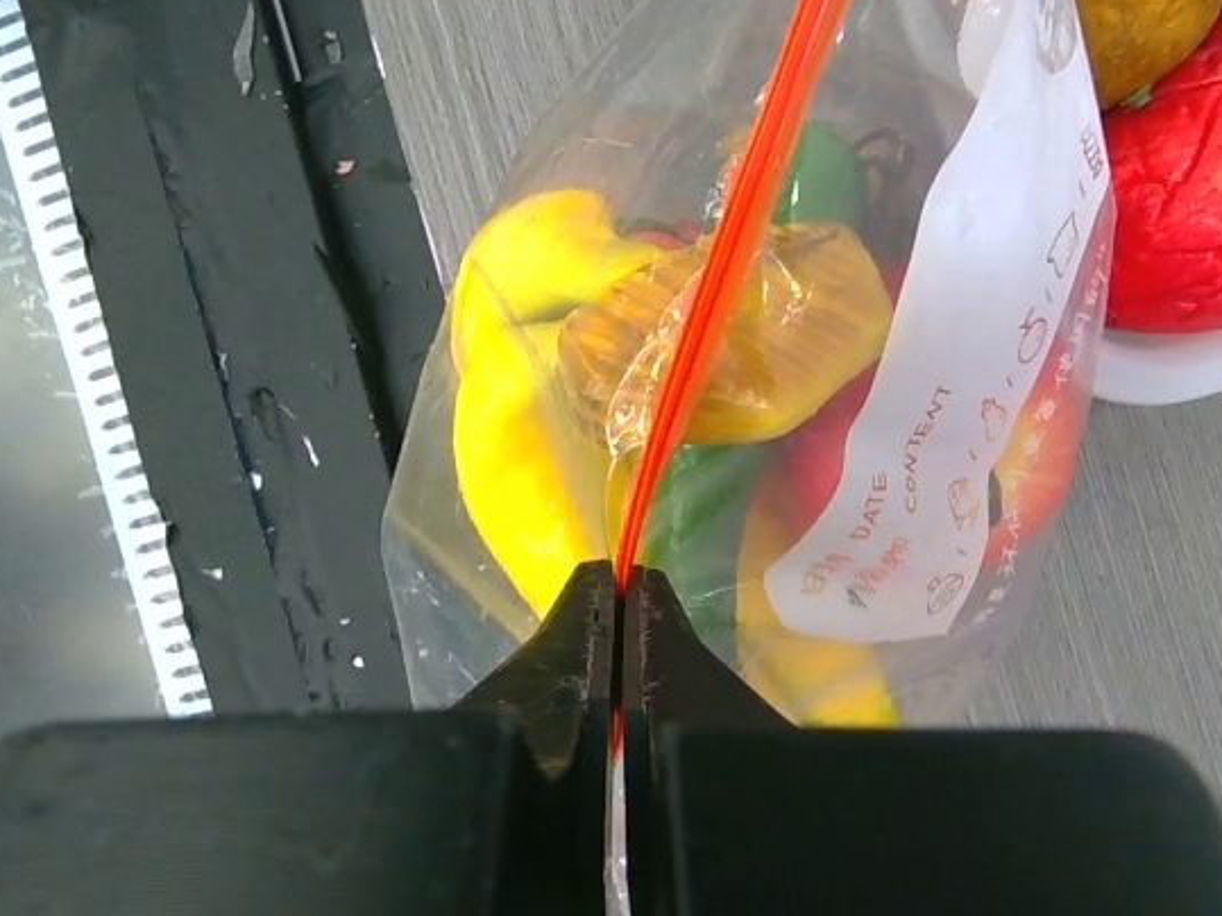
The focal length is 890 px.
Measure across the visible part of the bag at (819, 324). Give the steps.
True size ≈ 13.2 cm
Edge pixels: (447, 307), (1097, 338)
Apparent size = √((1097 - 447)² + (338 - 307)²) = 651 px
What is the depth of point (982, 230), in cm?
13.9
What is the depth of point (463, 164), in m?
0.35
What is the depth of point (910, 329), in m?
0.14
